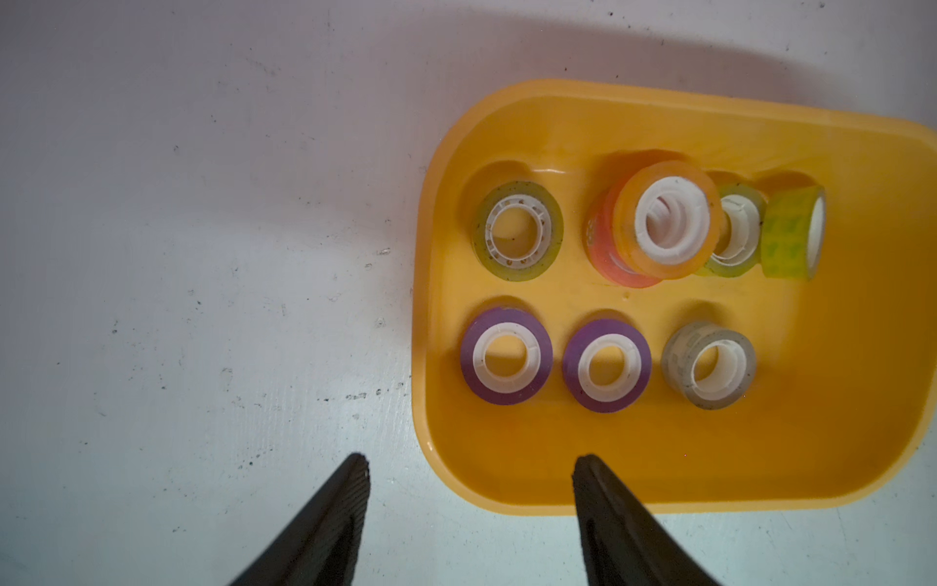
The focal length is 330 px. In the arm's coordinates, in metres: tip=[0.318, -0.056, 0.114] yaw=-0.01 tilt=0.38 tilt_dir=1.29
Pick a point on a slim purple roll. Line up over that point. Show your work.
Slim purple roll: at (496, 316)
Spot straight below the gripper: (451, 362)
Offset right in the image ~ 0.025 m
Offset up in the image ~ 0.026 m
Image right, in the arm's axes = (cos(yaw), sin(yaw)) = (cos(-0.01), sin(-0.01)) = (1.000, -0.010)
Image up, in the arm's axes = (-sin(yaw), cos(yaw)) = (0.010, 1.000)
Move = offset right * image right + offset up * image up = 0.025 * (1.000, -0.010) + 0.026 * (0.010, 1.000) = (0.025, 0.026) m
Goal = tip + move = (0.318, -0.056) + (0.025, 0.026) = (0.343, -0.030) m
Distance to move = sqrt(0.025**2 + 0.026**2) = 0.036 m
Lined up before moving (within 0.02 m)? 0.036 >= 0.02, so no
